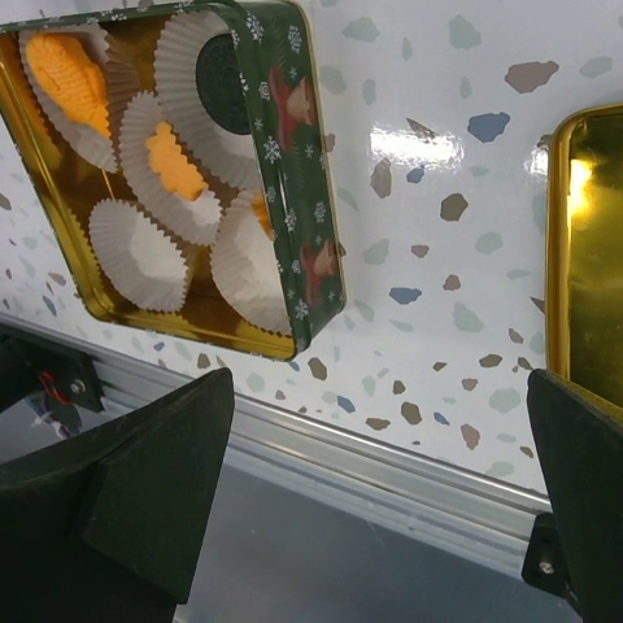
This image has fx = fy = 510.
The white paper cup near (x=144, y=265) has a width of 8 centimeters.
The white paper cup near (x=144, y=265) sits 33 centimeters from the camera.
